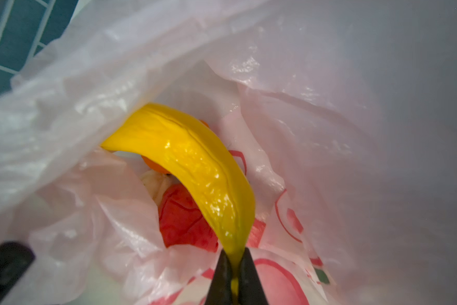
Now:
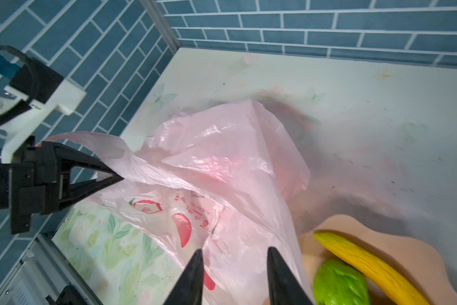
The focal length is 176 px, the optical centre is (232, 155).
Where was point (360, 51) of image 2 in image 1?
out of view
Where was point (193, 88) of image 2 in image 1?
out of view
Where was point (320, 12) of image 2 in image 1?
out of view
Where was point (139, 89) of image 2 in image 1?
out of view
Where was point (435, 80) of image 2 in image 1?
out of view
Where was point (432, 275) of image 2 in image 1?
out of view
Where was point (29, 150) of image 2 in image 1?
out of view
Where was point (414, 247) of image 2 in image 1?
out of view
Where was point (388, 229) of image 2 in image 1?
out of view
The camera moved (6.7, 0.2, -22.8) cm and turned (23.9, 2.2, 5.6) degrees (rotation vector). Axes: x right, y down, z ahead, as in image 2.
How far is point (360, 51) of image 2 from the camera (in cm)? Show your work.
Match in image 1: out of view, so can't triangulate
Estimated depth ≈ 43.4 cm
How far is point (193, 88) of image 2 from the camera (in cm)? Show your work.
Match in image 1: out of view, so can't triangulate
Estimated depth ≈ 57.2 cm
